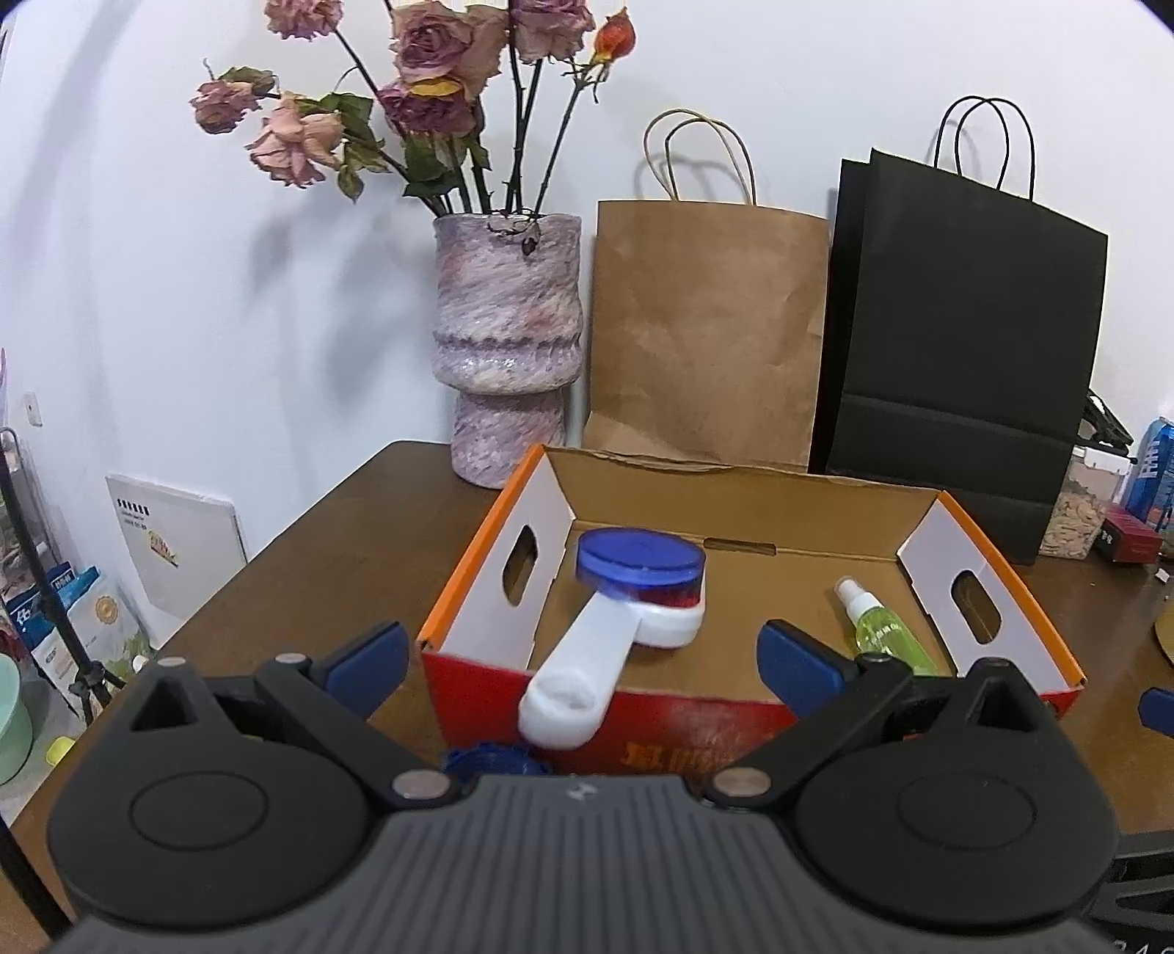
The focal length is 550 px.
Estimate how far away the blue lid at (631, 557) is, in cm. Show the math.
Real span ~ 6.3 cm
Opposite edges: (577, 552), (703, 564)
Apparent span = sqrt((703 - 577)**2 + (564 - 552)**2) = 127 px
Distance = focal length * real span / apparent span = 550 * 6.3 / 127 = 27.3 cm
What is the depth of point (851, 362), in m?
0.379
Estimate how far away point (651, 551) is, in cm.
27.5
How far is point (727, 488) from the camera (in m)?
0.400
